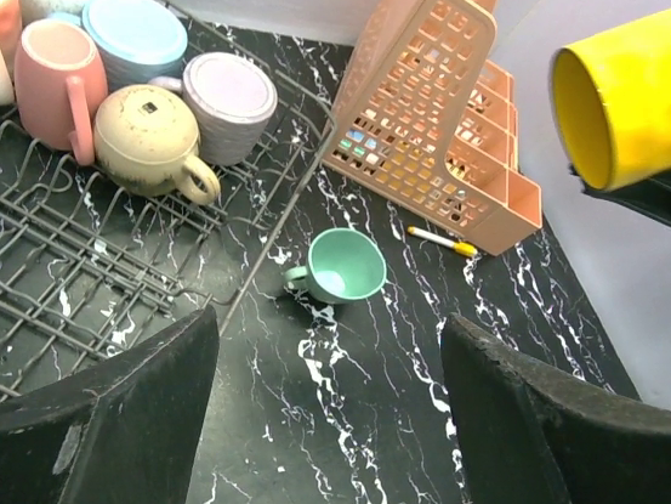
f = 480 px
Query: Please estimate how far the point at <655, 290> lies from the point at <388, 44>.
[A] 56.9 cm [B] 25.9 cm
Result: A
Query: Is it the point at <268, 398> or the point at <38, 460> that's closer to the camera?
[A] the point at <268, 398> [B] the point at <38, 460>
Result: B
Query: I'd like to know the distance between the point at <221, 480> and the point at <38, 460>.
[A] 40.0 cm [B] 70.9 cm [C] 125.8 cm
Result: A
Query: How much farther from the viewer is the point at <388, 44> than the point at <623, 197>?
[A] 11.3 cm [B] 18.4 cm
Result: B
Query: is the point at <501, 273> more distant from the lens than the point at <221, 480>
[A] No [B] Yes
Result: B
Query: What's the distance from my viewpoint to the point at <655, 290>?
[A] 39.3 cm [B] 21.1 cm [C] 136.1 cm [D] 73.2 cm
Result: D
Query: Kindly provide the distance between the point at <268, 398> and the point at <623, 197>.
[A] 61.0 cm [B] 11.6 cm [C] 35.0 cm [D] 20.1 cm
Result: C
